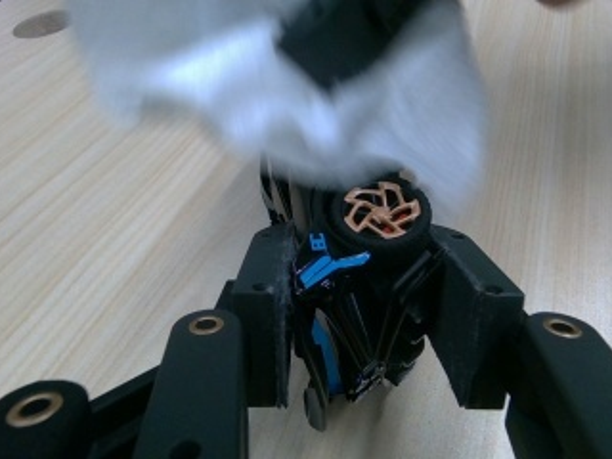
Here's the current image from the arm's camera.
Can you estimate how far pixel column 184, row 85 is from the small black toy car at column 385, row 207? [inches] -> 1.9 inches or so.
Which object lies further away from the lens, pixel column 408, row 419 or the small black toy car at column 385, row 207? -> That would be pixel column 408, row 419.
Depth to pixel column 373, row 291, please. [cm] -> It's roughly 8.3 centimeters from the lens.
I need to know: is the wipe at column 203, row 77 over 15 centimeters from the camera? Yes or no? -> No.
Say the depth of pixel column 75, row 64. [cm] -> Looks like 28.9 centimeters.
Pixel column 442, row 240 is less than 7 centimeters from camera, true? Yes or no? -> No.
